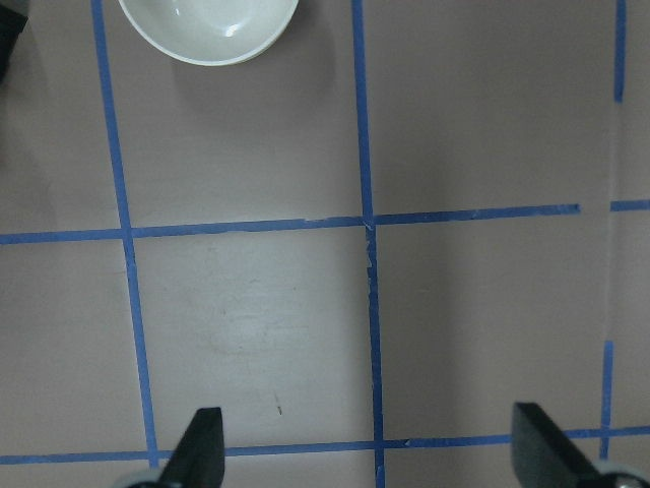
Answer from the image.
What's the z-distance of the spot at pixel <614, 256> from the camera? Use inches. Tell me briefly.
The camera sees the spot at pixel <614, 256> at a depth of 18.5 inches.
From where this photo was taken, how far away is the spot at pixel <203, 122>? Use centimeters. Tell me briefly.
The spot at pixel <203, 122> lies at roughly 45.0 centimeters from the camera.
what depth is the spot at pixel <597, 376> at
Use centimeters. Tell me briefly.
The spot at pixel <597, 376> sits 49.1 centimeters from the camera.
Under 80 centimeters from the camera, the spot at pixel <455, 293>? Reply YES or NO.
YES
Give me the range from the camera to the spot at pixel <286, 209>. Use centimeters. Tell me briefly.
The spot at pixel <286, 209> lies at roughly 46.3 centimeters from the camera.
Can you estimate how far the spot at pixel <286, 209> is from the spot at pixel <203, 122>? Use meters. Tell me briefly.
From the spot at pixel <203, 122> to the spot at pixel <286, 209> it is 0.115 meters.
